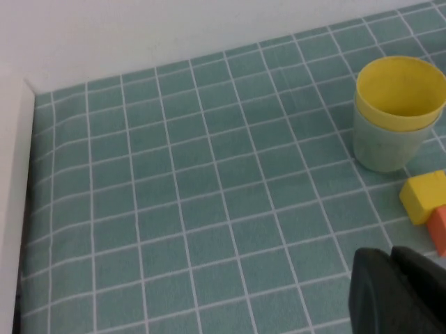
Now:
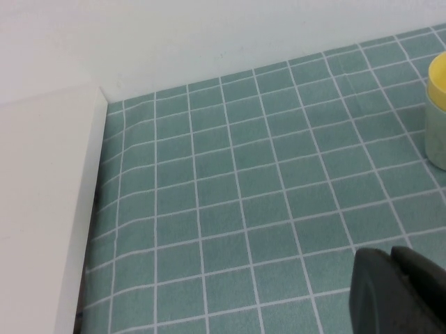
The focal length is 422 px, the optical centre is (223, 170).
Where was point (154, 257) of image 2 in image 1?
[92, 264]
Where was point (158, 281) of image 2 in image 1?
[97, 288]
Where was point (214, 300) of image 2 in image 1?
[154, 306]
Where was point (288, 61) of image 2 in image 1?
[224, 52]
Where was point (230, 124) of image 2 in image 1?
[167, 120]
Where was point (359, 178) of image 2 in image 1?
[293, 177]
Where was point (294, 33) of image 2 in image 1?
[230, 24]
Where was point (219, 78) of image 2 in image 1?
[154, 68]
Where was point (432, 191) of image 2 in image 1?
[358, 191]
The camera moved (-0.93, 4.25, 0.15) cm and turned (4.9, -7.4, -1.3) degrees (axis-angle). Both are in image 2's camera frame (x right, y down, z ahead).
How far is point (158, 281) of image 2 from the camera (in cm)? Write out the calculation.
Same point in image 1: (97, 288)
Lens distortion: small
Without the rotation = (97, 288) rotated by (-4.9, 7.4, 1.3) degrees = (149, 321)
Parallax in y = 321 - 281 = 40 px
Pixels from centre = 321 - 170 = 151 px
Depth = (focal length * move down - pixels from centre * move ahead) / parallax = (422 * 4.25 - 151 * 0.15) / 40 = (1793.5 - 22.65) / 40 = 1770.85 / 40 = 44.3 cm
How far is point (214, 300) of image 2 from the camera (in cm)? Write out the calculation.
Same point in image 1: (154, 306)
Lens distortion: small
Without the rotation = (154, 306) rotated by (-4.9, 7.4, 1.3) degrees = (204, 344)
Parallax in y = 344 - 300 = 44 px
Pixels from centre = 344 - 170 = 174 px
Depth = (focal length * move down - pixels from centre * move ahead) / parallax = (422 * 4.25 - 174 * 0.15) / 44 = (1793.5 - 26.1) / 44 = 1767.4 / 44 = 40.2 cm
